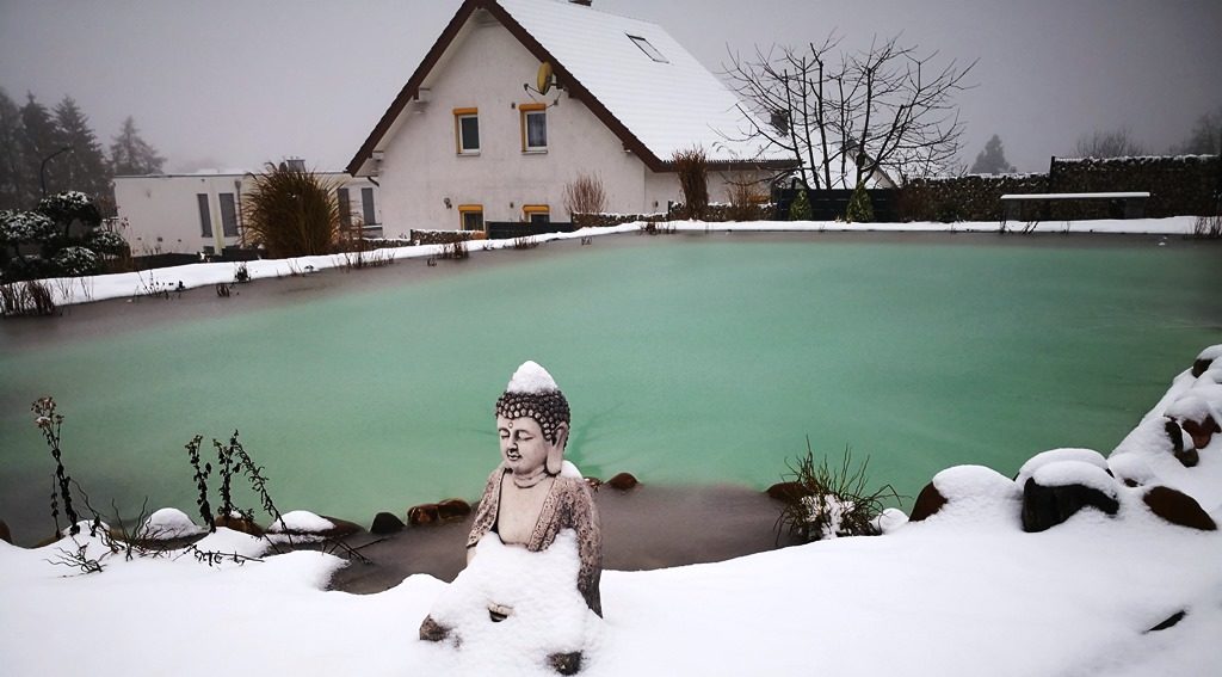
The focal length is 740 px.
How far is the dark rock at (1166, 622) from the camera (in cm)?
225.8
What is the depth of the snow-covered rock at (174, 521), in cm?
346.5
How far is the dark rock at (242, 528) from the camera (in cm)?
350.6
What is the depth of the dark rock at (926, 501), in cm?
316.4
